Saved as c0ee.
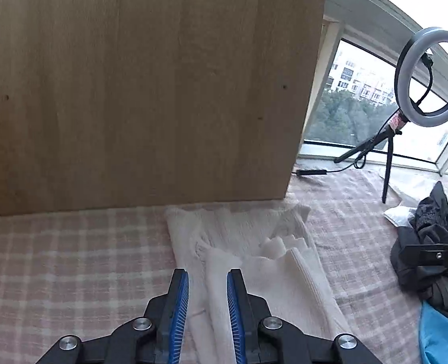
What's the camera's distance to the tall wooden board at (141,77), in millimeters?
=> approx. 245mm
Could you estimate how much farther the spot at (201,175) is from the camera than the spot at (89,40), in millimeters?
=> approx. 133mm
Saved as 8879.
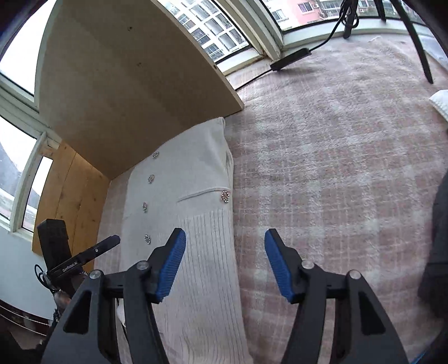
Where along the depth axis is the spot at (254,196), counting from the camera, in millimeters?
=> approx. 138mm
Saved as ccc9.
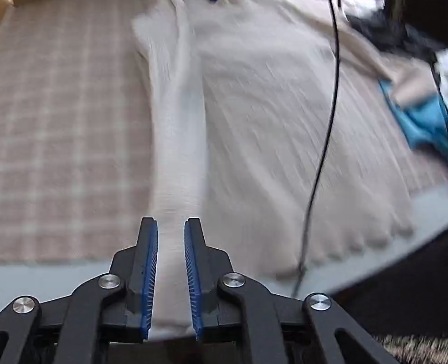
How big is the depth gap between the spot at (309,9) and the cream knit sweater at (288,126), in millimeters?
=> approx. 214mm
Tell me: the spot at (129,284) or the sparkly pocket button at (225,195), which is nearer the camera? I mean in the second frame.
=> the spot at (129,284)
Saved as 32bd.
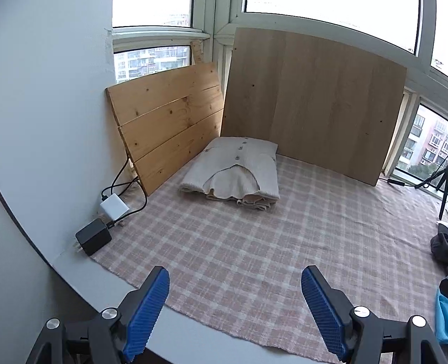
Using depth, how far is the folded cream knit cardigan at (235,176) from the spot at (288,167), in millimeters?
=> approx. 169mm
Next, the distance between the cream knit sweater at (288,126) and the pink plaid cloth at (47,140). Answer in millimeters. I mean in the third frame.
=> approx. 280mm
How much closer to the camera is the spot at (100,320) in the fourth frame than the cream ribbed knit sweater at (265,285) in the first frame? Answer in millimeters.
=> 244mm
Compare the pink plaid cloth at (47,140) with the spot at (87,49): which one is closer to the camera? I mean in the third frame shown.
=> the pink plaid cloth at (47,140)
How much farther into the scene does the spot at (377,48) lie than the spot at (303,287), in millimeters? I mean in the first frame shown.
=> approx. 55mm
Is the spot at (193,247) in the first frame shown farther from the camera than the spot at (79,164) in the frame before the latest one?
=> yes
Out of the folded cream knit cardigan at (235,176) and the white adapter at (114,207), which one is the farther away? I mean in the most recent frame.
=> the folded cream knit cardigan
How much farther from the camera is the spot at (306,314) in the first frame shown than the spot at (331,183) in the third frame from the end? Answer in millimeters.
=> 176mm
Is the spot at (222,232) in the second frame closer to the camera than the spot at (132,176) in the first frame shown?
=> yes
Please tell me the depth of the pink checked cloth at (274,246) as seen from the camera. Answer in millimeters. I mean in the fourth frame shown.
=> approx. 331mm
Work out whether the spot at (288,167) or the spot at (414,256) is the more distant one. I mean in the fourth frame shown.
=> the spot at (288,167)
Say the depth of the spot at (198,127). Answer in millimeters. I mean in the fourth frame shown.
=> approx. 608mm
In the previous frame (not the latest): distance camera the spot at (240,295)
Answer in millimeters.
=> approx. 76mm
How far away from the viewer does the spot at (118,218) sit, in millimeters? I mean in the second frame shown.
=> approx. 306mm
